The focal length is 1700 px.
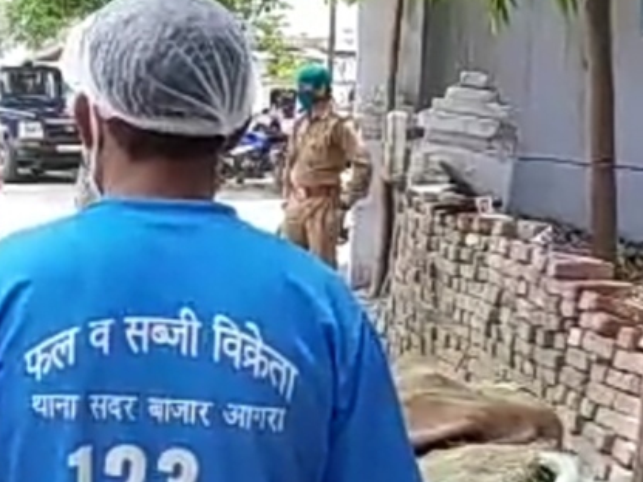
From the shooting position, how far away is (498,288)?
24.2 ft

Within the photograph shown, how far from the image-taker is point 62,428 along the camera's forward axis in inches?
70.9

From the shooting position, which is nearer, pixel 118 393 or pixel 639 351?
pixel 118 393

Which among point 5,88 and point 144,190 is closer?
point 144,190

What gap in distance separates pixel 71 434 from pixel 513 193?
8.14m

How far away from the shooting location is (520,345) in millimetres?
6947

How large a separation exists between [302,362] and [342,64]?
2774 cm

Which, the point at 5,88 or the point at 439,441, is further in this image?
the point at 5,88

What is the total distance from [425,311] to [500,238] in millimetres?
1438

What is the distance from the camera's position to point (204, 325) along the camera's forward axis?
5.92ft

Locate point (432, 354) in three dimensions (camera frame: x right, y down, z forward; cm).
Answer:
(55, 57, 852)

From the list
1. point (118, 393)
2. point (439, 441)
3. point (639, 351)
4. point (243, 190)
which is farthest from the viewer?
point (243, 190)

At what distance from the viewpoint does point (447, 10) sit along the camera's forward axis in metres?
11.1

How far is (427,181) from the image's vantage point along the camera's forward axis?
30.9 feet

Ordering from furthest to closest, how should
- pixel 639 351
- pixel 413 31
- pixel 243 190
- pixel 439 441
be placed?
pixel 243 190 → pixel 413 31 → pixel 639 351 → pixel 439 441

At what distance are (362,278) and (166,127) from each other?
963 cm

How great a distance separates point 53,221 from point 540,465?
2.19m

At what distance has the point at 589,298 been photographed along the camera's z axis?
241 inches

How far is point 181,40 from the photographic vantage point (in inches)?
75.3

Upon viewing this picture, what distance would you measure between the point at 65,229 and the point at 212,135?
204 mm

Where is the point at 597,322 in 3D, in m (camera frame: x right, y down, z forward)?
(0.96, 0.28, 5.99)

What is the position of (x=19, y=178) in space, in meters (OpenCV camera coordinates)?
(-4.56, -0.95, 25.44)

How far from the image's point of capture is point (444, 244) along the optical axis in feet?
27.7
